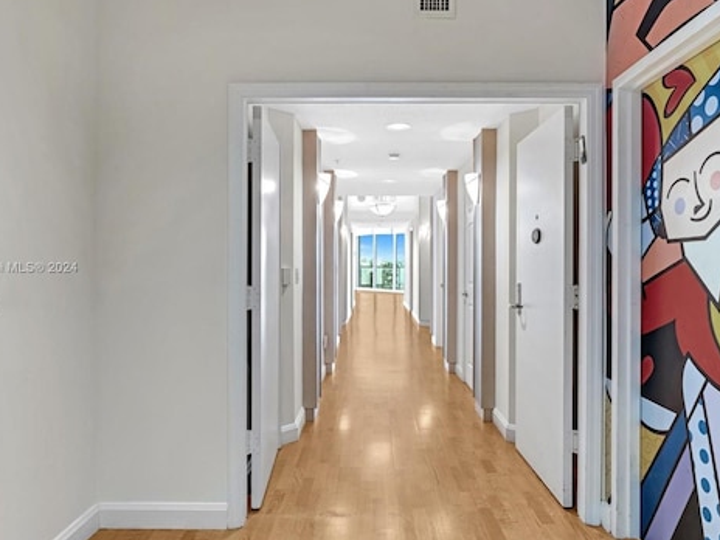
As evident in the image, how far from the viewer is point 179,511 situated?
283cm

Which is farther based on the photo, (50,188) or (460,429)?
(460,429)

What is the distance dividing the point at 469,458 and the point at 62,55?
3143 millimetres

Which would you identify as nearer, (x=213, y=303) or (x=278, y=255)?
(x=213, y=303)

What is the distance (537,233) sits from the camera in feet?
11.2

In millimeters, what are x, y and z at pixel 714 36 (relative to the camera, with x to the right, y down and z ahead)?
(1201, -790, 1992)

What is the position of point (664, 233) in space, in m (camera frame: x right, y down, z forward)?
(1.23, -0.15, 2.38)

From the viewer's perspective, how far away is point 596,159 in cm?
274

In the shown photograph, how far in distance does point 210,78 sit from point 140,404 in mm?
1561

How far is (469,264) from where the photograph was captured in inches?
234

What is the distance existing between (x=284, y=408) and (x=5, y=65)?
2706 mm

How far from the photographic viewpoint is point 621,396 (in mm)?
2614

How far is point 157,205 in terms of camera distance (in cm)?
282

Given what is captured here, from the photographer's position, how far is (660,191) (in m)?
2.43

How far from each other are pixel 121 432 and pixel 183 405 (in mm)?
315

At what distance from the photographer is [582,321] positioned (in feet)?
9.33

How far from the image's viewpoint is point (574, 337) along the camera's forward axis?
115 inches

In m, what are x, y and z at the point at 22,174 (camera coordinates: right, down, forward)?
(-1.25, -0.35, 2.25)

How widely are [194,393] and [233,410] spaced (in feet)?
0.66

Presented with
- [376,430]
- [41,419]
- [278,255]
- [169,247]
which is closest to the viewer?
[41,419]

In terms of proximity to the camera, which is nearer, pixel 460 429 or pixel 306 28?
pixel 306 28

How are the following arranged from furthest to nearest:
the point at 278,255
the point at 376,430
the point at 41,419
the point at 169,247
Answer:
the point at 376,430, the point at 278,255, the point at 169,247, the point at 41,419

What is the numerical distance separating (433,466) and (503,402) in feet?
3.28
